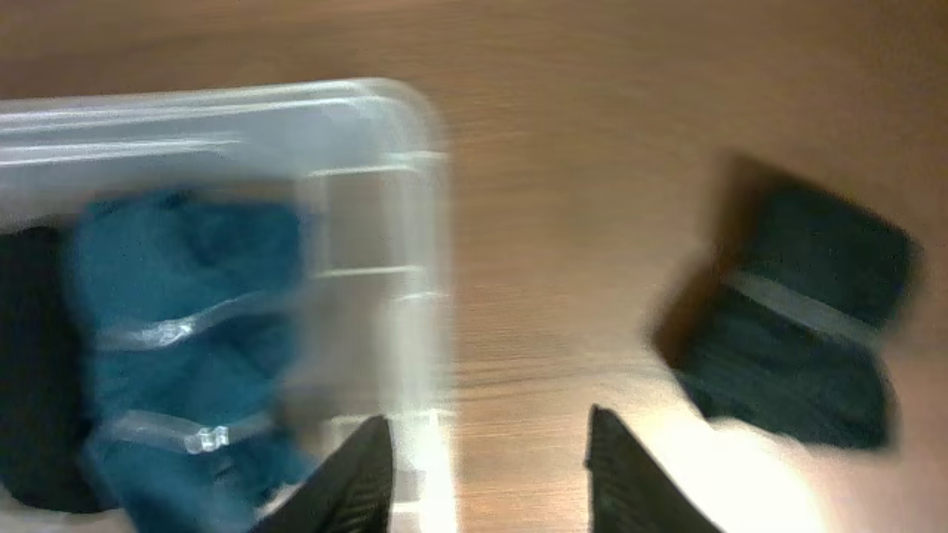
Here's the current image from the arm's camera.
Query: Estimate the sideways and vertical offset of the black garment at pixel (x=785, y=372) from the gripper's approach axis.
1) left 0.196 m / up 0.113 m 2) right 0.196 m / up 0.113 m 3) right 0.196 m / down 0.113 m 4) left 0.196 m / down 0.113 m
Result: 3) right 0.196 m / down 0.113 m
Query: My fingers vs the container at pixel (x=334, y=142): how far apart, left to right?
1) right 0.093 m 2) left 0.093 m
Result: 2) left 0.093 m
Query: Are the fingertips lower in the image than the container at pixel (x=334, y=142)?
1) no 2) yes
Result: 2) yes
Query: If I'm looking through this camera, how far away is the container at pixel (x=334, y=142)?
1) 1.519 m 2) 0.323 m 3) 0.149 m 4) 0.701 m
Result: 2) 0.323 m
